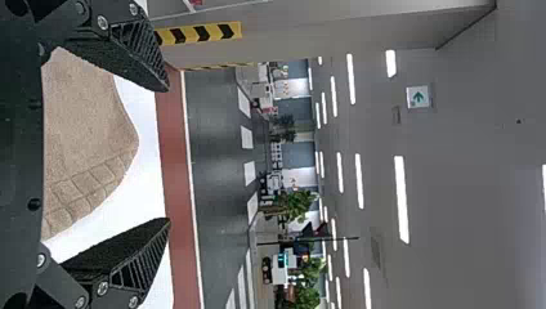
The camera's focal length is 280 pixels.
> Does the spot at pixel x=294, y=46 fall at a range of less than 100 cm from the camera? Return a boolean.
false
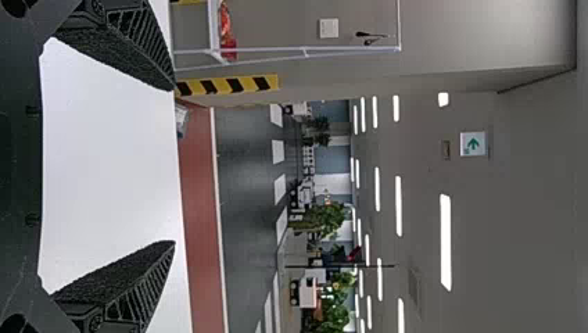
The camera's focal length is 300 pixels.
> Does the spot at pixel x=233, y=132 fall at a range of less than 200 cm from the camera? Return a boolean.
false
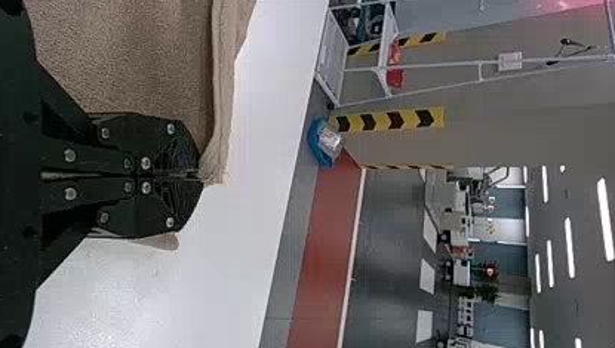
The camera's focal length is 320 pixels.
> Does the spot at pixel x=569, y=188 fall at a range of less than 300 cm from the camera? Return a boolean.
false
